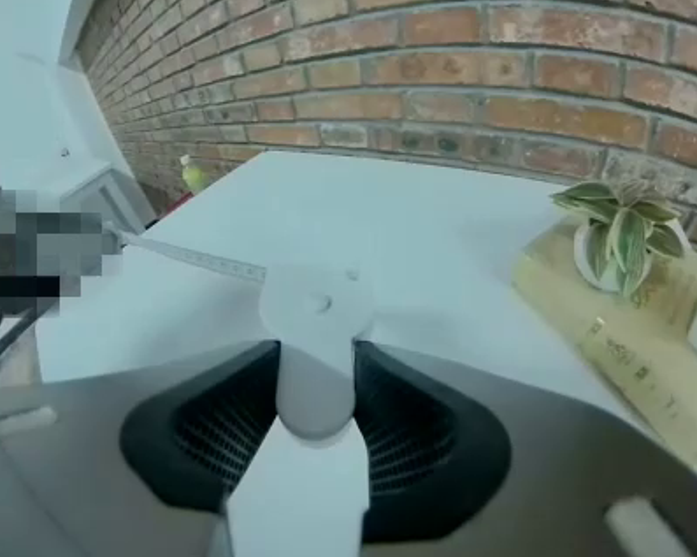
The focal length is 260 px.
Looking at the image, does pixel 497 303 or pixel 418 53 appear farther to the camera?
pixel 418 53

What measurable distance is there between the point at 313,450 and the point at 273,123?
590mm

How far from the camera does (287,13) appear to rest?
30.4 cm

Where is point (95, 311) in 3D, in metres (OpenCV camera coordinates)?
(-0.351, 0.068, 0.289)

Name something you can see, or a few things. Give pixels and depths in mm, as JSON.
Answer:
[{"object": "white round tape measure case", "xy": [316, 348], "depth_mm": 110}]

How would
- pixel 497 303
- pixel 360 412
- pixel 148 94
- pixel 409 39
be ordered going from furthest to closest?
pixel 148 94
pixel 409 39
pixel 497 303
pixel 360 412

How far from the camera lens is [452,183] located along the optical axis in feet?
1.206

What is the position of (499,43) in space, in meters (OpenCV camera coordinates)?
(0.203, -0.280, 0.230)

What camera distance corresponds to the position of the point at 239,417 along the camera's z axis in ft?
0.272

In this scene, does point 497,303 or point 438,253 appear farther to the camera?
point 438,253

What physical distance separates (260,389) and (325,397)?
1.01 inches

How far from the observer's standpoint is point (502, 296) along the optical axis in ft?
0.779

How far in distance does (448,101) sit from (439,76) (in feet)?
0.125

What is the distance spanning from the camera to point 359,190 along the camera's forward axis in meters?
0.391

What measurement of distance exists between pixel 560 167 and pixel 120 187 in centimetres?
225.4

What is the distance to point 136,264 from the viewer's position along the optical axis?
346 millimetres

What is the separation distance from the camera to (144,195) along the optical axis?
155.0 cm

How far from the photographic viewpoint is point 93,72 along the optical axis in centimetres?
78.8
